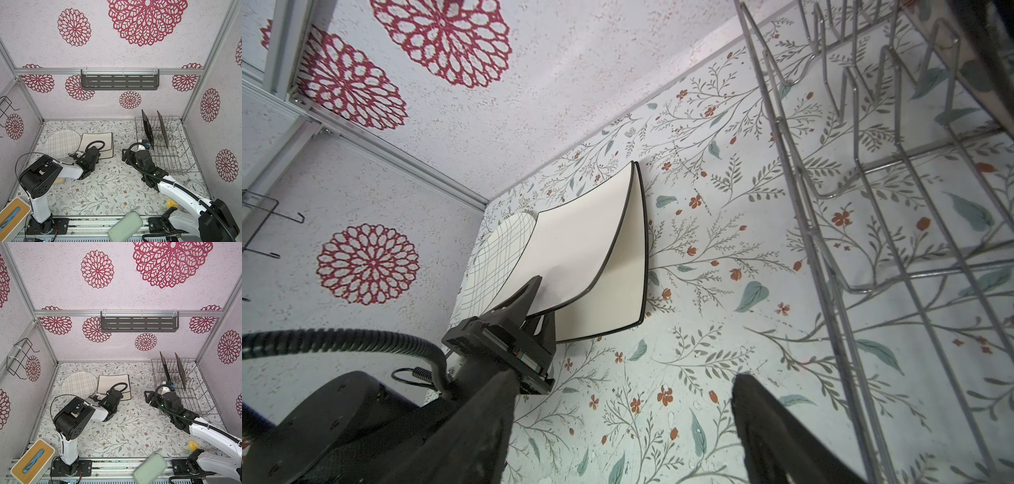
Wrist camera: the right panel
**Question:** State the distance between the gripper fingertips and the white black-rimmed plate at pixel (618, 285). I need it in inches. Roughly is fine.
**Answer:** 10 inches.

